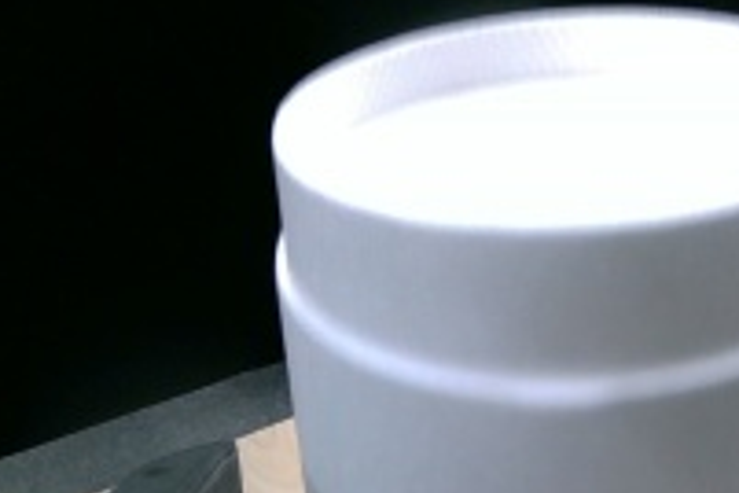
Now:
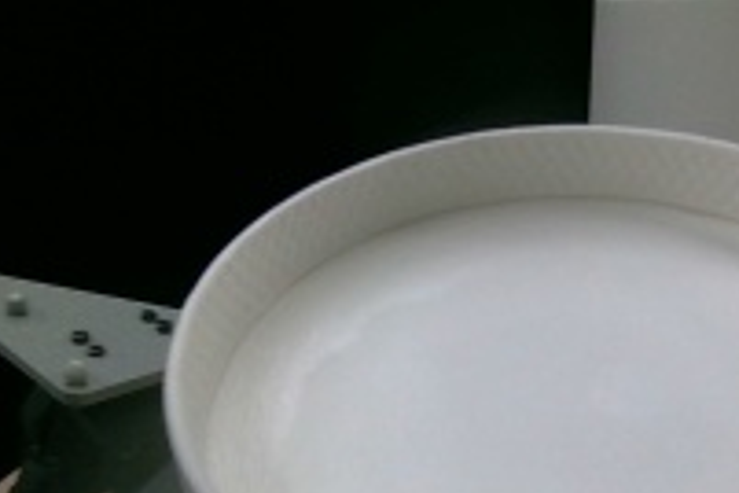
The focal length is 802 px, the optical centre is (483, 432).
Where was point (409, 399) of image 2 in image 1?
out of view
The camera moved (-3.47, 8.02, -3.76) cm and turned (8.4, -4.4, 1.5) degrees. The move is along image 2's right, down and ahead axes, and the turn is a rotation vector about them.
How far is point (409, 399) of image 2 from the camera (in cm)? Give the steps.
Same point in image 1: out of view, so can't triangulate
Estimated depth ~ 8.1 cm
